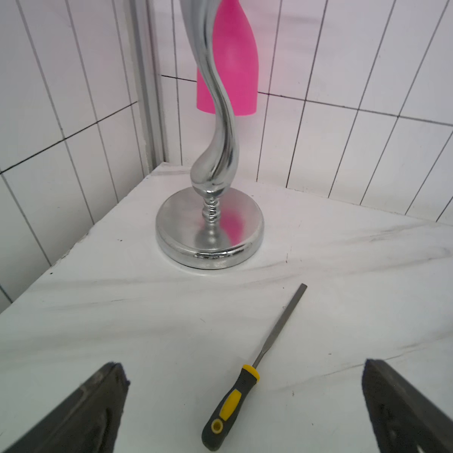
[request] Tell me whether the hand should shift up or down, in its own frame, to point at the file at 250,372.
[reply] down
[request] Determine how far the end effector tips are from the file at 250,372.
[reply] 16.5 cm
